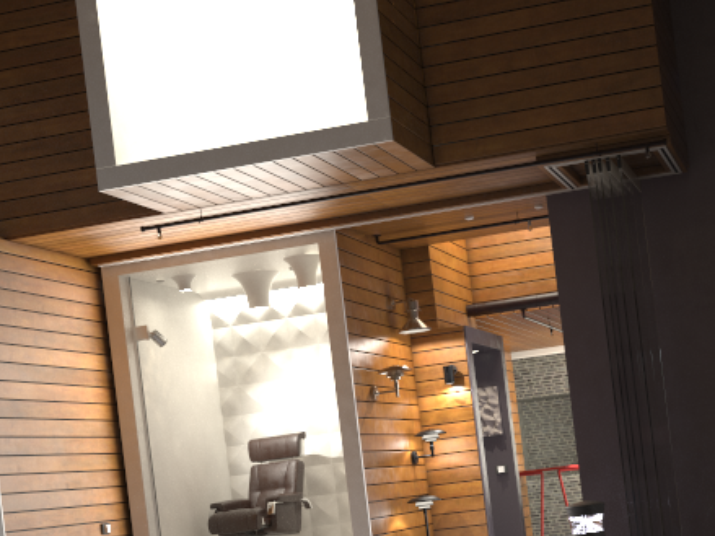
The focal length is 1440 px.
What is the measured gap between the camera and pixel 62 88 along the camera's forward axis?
36.1 feet

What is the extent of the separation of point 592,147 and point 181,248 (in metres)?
3.60

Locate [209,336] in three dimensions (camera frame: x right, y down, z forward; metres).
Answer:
(-1.35, 0.64, 13.57)

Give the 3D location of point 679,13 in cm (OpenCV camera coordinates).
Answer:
(242, -190, 1099)

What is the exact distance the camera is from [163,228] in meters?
11.2

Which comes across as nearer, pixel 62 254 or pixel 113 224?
pixel 113 224

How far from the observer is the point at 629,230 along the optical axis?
9.81 meters

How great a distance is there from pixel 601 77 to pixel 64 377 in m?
4.70

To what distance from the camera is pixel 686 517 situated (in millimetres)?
10538

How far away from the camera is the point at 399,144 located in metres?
9.28

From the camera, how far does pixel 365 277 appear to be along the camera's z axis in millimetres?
12125

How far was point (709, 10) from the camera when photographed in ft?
35.8

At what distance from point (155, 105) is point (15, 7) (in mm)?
1494

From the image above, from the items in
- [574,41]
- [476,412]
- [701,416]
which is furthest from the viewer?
[476,412]

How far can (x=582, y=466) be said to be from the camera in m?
10.8

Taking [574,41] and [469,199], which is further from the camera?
[469,199]

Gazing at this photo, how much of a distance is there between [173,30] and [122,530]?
3921mm

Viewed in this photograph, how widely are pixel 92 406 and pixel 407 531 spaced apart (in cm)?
276

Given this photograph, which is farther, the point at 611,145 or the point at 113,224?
the point at 113,224

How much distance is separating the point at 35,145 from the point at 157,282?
1.96 meters

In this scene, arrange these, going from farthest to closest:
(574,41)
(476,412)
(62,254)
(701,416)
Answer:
(476,412) > (62,254) > (701,416) > (574,41)

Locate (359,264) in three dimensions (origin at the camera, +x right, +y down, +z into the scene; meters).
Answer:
(0.02, -0.02, 12.02)

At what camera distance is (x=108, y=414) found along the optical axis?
11916mm
